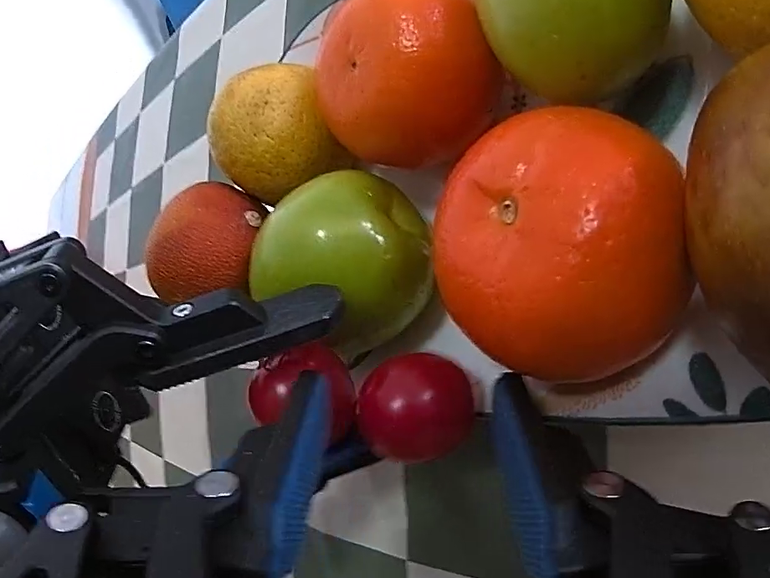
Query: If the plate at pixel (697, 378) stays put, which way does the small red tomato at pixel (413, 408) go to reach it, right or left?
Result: right
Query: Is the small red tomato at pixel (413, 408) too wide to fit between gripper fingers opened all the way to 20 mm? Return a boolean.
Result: true
